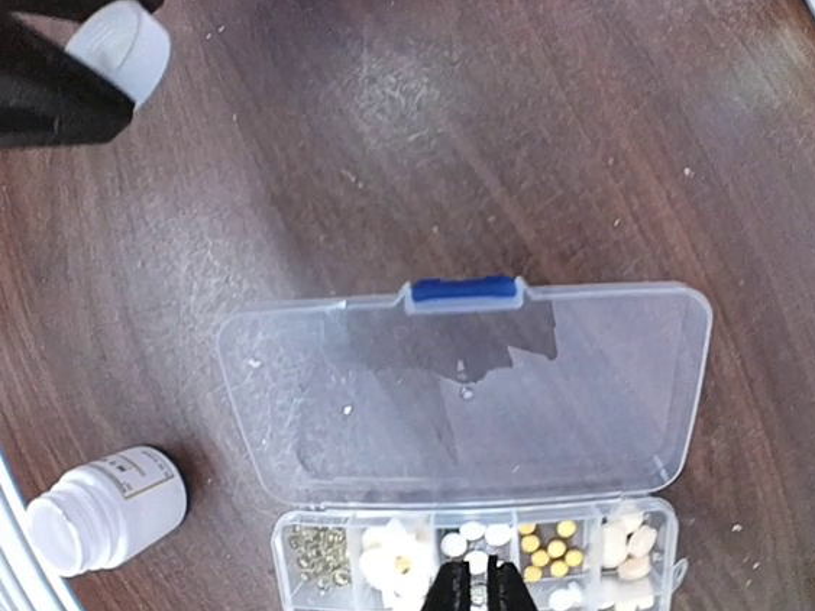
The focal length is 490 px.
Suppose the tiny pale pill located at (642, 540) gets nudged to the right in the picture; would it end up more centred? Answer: no
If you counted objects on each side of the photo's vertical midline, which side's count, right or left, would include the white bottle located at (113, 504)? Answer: left
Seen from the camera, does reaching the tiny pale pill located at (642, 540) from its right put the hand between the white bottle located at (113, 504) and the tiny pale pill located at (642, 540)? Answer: no
